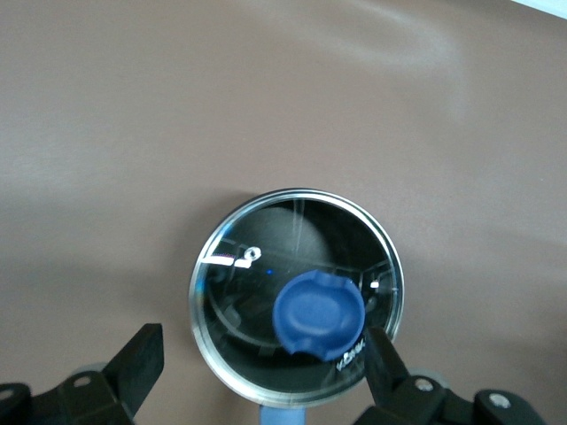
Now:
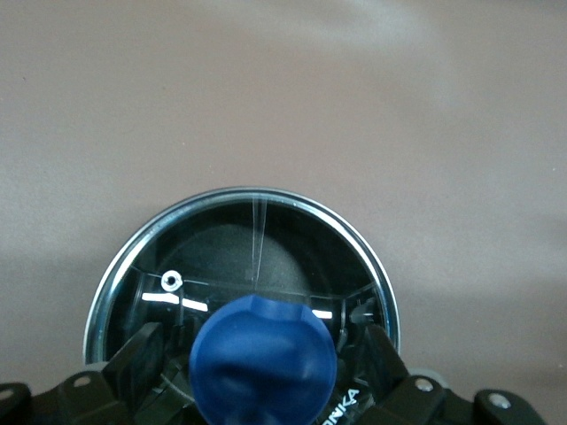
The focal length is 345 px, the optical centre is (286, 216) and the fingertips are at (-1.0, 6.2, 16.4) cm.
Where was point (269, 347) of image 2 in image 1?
[322, 304]
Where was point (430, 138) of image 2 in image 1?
[442, 146]
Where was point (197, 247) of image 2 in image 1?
[252, 224]
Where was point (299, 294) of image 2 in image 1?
[327, 265]
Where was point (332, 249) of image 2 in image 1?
[358, 235]
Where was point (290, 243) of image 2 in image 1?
[322, 226]
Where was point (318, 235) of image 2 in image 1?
[348, 225]
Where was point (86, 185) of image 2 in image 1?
[167, 169]
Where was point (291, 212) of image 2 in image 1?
[334, 208]
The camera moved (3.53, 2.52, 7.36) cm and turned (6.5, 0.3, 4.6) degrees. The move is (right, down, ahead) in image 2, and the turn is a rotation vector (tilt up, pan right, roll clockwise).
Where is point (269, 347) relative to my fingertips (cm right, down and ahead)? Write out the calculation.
In image 1: (322, 304)
Lens distortion: small
Corrected for the turn = (322, 304) rotated by (-6.5, -0.3, -4.6) degrees = (330, 344)
Disparity in x = 330 - 269 = 61 px
Pixels from centre = 330 - 286 = 44 px
Depth = (focal length * move right - pixels from centre * move ahead) / disparity = (345 * 3.53 - 44 * 7.36) / 61 = (1217.85 - 323.84) / 61 = 894.01 / 61 = 14.7 cm
Right of the camera = (x - centre x) * depth / focal length = (269 - 286) * 14.7 / 345 = -0.7 cm
Down from the camera = (y - centre y) * depth / focal length = (347 - 216) * 14.7 / 345 = 5.6 cm
From the fingertips = (right, down, depth) - fingertips = (-0.7, 5.6, 14.7) - (-1.0, 6.2, 16.4) = (0.3, -0.6, -1.7) cm
Between the fingers? yes
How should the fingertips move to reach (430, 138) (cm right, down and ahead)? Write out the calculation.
In image 1: (442, 146)
Lens distortion: small
Corrected for the turn = (442, 146) rotated by (-6.5, -0.3, -4.6) degrees = (433, 174)
Disparity in y = 174 - 138 = 36 px
Pixels from centre = 174 - 216 = -42 px
Depth = (focal length * move down - pixels from centre * move ahead) / disparity = (345 * 2.52 - (-42) * 7.36) / 36 = (869.4 - (-309.12)) / 36 = 1178.52 / 36 = 32.7 cm
Right of the camera = (x - centre x) * depth / focal length = (430 - 286) * 32.7 / 345 = 13.6 cm
Down from the camera = (y - centre y) * depth / focal length = (138 - 216) * 32.7 / 345 = -7.4 cm
From the fingertips = (right, down, depth) - fingertips = (13.6, -7.4, 32.7) - (-1.0, 6.2, 16.4) = (14.6, -13.6, 16.3) cm
Between the fingers? no
